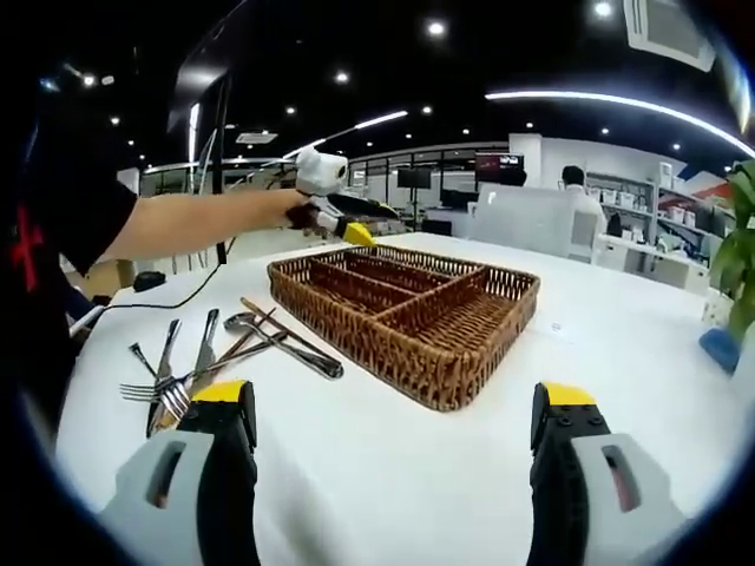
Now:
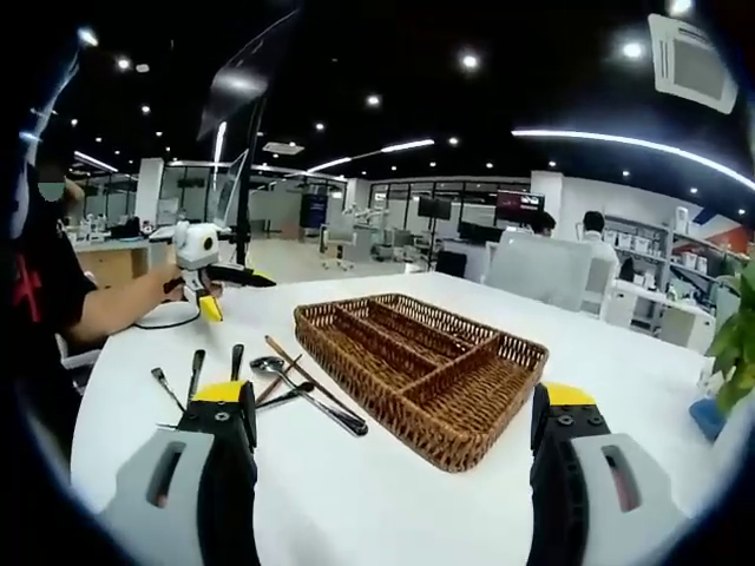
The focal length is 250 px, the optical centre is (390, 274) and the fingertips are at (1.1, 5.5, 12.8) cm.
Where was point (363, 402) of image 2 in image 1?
[338, 343]
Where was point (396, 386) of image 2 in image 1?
[369, 314]
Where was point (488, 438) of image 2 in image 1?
[480, 359]
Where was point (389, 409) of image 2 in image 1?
[364, 343]
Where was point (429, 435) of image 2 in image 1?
[410, 364]
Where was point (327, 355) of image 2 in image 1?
[299, 302]
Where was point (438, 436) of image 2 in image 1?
[419, 362]
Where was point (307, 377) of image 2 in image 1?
[280, 328]
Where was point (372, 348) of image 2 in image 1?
[349, 294]
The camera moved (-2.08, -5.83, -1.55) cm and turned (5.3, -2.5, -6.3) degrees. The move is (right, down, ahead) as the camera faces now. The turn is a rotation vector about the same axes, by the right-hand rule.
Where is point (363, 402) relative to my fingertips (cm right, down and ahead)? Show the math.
Same point in image 1: (338, 343)
Lens distortion: too large to triangulate
Estimated depth ≈ 25.3 cm
Right of the camera ≈ -2.9 cm
Down from the camera ≈ 14.5 cm
From the fingertips = (right, down, depth) − fingertips = (-2.9, 14.5, 25.3) − (1.1, 5.5, 12.8) = (-4.0, 9.0, 12.5) cm
Is that point where the fingertips would close? no
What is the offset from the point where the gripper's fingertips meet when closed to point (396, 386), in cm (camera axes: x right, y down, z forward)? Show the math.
Same point in image 1: (369, 314)
Lens distortion: too large to triangulate
Estimated depth ≈ 29.6 cm
Right of the camera ≈ 0.9 cm
Down from the camera ≈ 14.3 cm
From the fingertips = (right, down, depth) − fingertips = (0.9, 14.3, 29.6) − (1.1, 5.5, 12.8) = (-0.2, 8.8, 16.8) cm
Is that point where the fingertips would close? no
